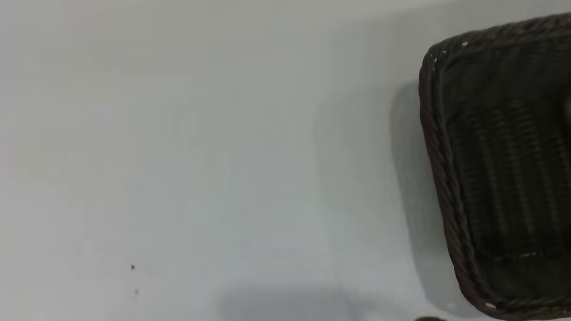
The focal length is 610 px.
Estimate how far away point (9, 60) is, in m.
0.53
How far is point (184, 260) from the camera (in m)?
0.51
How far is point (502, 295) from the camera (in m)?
0.41
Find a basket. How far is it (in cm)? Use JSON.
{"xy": [538, 217], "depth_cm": 50.1}
